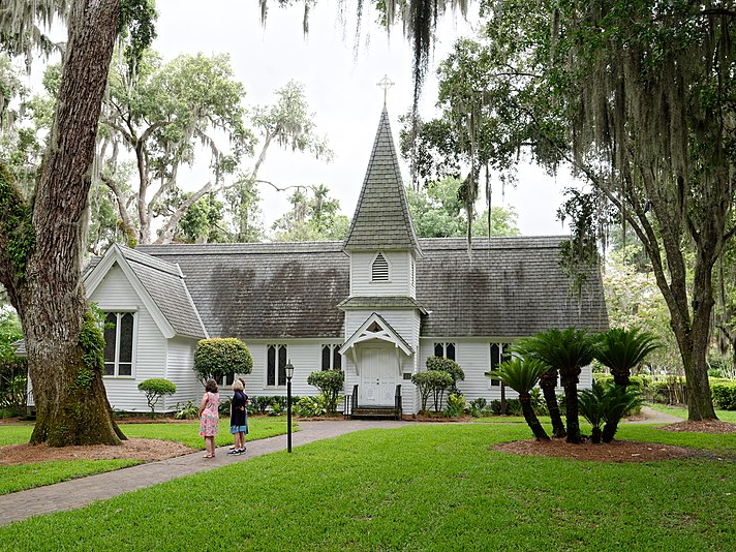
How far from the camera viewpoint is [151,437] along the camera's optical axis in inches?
599

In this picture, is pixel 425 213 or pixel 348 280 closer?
pixel 348 280

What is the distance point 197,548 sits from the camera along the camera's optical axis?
6165 mm

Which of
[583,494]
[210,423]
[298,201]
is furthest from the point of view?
[298,201]

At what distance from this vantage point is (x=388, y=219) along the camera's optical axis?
2393 cm

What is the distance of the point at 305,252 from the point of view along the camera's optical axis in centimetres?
2819

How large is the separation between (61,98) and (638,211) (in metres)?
13.8

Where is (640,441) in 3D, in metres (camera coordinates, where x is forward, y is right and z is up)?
(13.57, 5.58, -3.40)

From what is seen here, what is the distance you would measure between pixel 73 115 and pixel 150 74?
71.6 feet

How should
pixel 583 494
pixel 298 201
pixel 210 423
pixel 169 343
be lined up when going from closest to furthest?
pixel 583 494 → pixel 210 423 → pixel 169 343 → pixel 298 201

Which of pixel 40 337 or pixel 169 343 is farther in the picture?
pixel 169 343

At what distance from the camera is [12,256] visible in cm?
1286

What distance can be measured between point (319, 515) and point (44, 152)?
976 centimetres

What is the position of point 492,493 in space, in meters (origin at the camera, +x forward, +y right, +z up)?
(8.43, 1.58, -2.76)

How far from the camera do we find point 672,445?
42.9 feet

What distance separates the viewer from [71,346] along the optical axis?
12885 millimetres

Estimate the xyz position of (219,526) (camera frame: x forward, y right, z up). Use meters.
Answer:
(6.84, -1.52, -2.56)

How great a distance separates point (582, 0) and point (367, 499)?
807 cm

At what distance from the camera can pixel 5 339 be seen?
19.0 metres

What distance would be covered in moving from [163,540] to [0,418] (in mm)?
19683

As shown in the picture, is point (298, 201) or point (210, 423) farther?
point (298, 201)

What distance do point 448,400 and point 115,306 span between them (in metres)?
11.9

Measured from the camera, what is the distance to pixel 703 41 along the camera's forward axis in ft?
35.1
